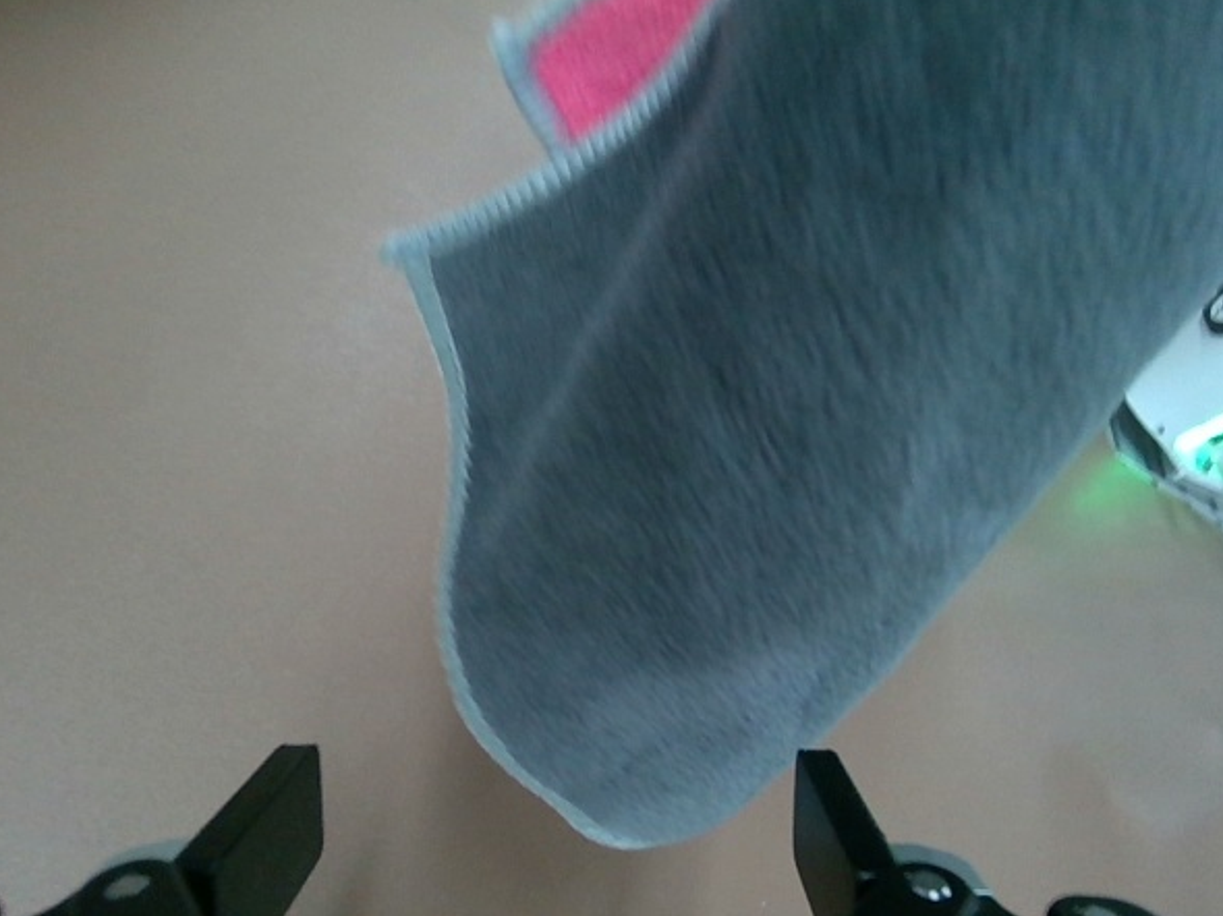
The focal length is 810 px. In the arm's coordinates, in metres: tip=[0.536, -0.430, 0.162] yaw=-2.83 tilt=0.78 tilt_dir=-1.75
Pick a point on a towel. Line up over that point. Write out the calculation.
Towel: pixel (809, 303)
Where the gripper would land: (524, 788)
Offset right in the image ≈ 0.009 m
Offset up in the image ≈ 0.056 m
Image right, in the arm's axes = (cos(yaw), sin(yaw)) = (cos(-2.83), sin(-2.83)) = (-0.952, -0.307)
Image up, in the arm's axes = (-sin(yaw), cos(yaw)) = (0.307, -0.952)
Move = offset right × image right + offset up × image up = 0.009 × (-0.952, -0.307) + 0.056 × (0.307, -0.952) = (0.009, -0.056) m
Goal = tip + move = (0.536, -0.430) + (0.009, -0.056) = (0.545, -0.486) m
Length of the move = √(0.009² + (-0.056)²) = 0.057 m
Already lined up (within 0.02 m)? 0.057 ≥ 0.02, so no
